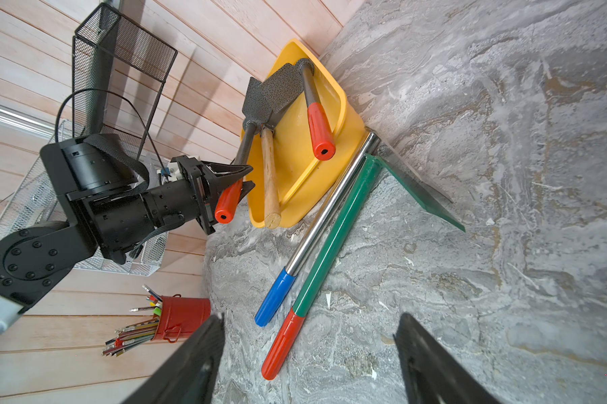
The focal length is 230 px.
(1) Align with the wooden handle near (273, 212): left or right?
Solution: Left
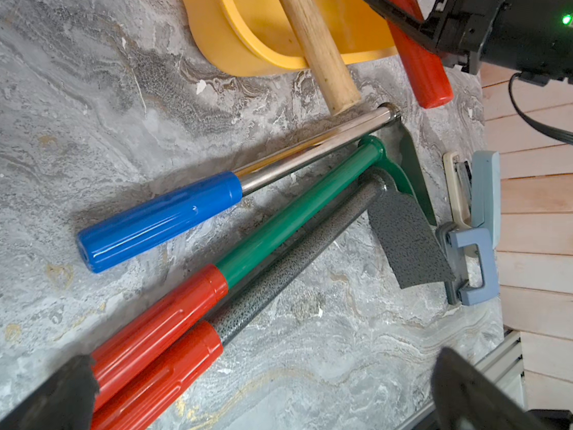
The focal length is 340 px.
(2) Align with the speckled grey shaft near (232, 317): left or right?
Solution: Left
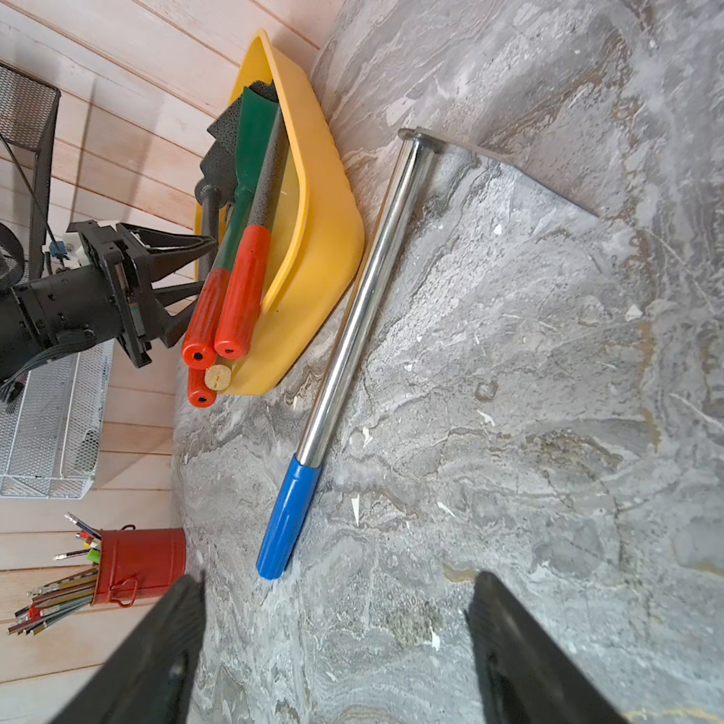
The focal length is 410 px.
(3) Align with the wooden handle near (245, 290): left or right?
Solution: Left
